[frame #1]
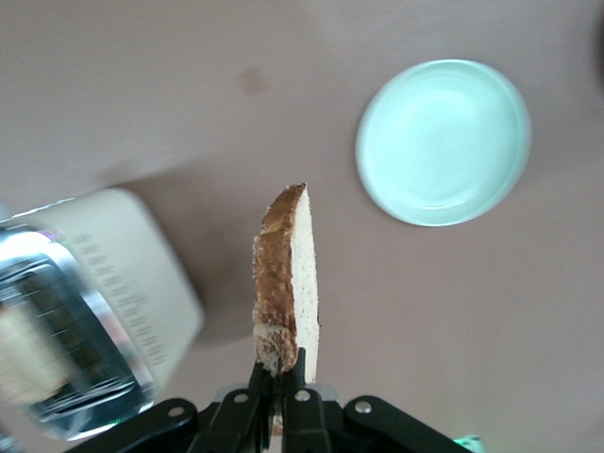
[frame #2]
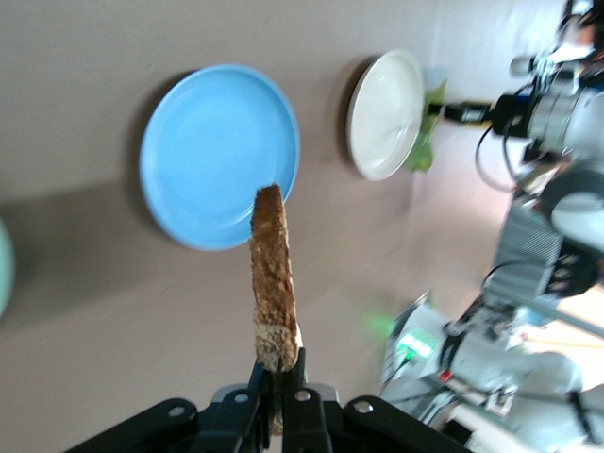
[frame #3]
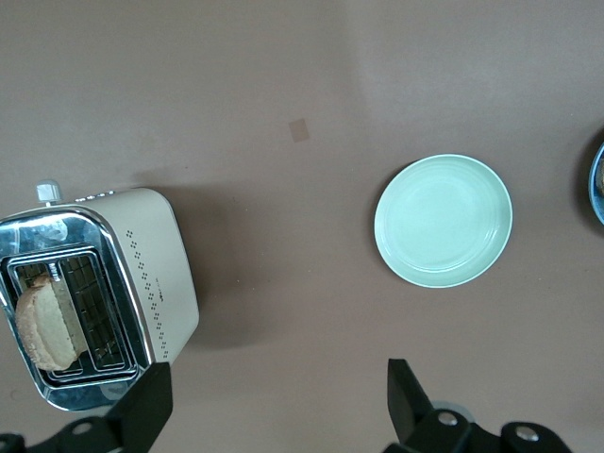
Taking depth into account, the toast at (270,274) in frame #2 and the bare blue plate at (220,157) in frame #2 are 31 cm apart.
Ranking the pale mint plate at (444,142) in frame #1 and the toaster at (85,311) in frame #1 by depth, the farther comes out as the pale mint plate.
